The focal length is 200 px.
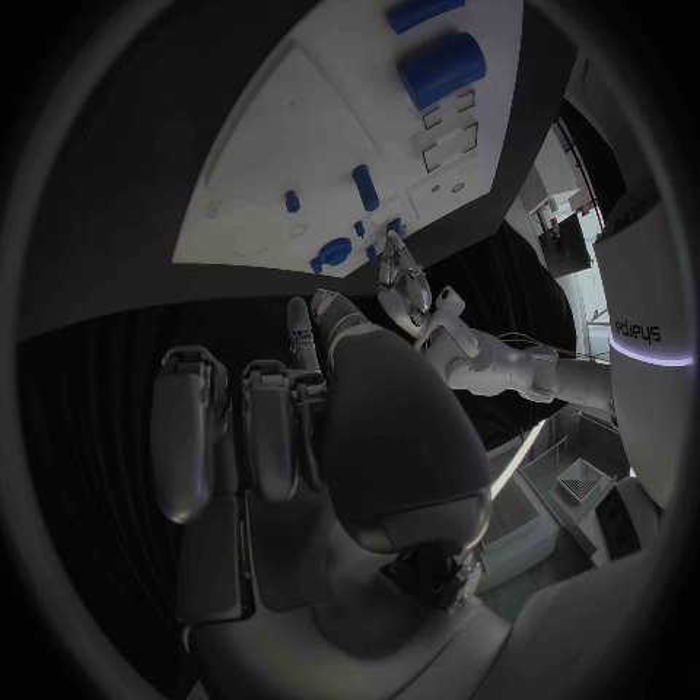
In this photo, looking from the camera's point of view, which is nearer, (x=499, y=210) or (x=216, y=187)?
(x=216, y=187)

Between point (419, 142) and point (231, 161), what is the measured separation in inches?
6.98

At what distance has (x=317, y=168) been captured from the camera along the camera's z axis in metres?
0.146

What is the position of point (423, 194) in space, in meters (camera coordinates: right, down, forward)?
(0.119, -0.187, 0.248)

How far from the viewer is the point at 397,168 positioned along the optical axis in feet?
0.629

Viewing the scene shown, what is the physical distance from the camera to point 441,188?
0.242 m

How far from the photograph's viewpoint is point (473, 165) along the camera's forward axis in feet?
0.650

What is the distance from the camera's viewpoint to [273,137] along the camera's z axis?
4.07 inches

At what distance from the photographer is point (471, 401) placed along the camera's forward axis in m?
1.014

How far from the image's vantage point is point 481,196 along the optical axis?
0.300 meters

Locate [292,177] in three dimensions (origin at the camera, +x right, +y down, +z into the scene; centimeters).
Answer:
(-4.7, -12.2, 14.5)

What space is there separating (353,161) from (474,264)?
4.228 ft

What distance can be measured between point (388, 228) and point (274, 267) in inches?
8.01

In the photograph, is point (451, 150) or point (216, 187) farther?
point (451, 150)

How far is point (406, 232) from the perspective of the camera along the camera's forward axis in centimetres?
36.4

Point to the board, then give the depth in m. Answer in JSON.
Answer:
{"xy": [292, 162], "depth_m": 0.131}

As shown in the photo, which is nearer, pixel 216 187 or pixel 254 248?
pixel 216 187

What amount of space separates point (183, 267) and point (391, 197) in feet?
0.971
